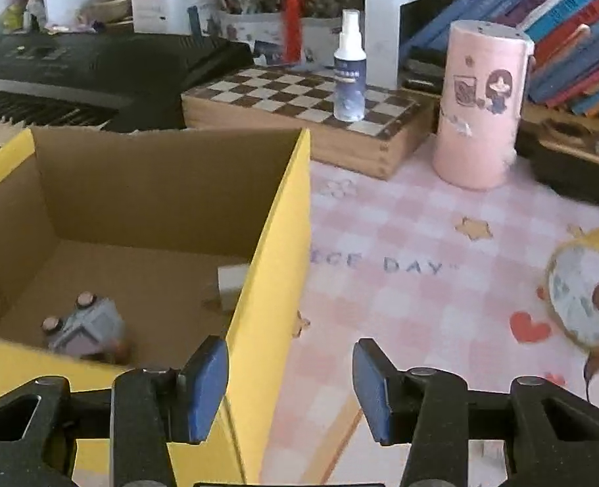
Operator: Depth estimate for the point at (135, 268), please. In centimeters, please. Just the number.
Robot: 39.2
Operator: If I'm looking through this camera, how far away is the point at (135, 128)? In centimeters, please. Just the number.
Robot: 56.7
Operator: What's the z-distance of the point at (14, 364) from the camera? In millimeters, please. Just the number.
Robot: 179
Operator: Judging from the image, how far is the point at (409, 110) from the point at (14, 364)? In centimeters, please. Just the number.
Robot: 47.5
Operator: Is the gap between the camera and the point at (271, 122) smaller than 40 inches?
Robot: Yes.
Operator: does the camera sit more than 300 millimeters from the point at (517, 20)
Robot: Yes.
